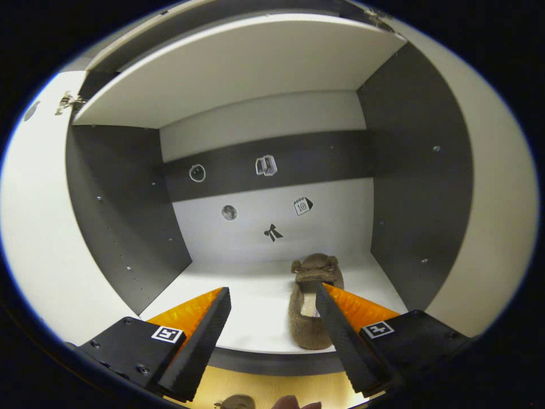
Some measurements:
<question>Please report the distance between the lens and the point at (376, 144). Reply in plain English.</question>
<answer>Close to 0.305 m.</answer>
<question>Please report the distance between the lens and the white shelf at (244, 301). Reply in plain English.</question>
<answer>Close to 0.305 m.</answer>
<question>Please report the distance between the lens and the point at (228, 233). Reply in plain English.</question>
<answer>Close to 0.451 m.</answer>
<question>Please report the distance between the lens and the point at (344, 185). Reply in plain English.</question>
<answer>Close to 0.383 m.</answer>
